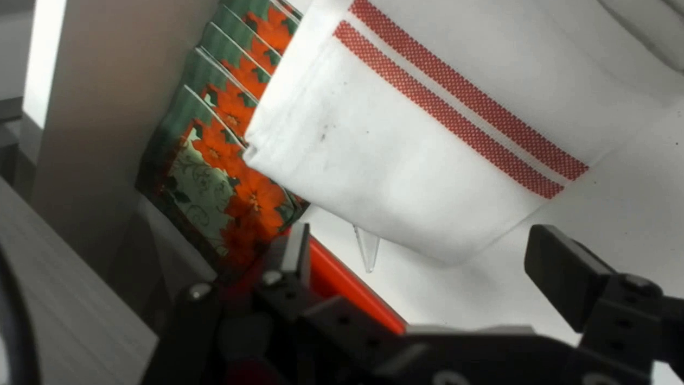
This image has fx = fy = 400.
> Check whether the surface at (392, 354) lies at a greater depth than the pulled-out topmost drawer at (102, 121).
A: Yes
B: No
B
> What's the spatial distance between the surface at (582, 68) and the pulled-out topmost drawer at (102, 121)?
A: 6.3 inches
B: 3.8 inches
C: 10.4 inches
C
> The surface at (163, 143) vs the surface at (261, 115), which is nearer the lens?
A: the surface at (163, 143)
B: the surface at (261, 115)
B
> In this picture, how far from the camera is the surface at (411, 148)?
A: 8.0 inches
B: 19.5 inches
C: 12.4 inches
A
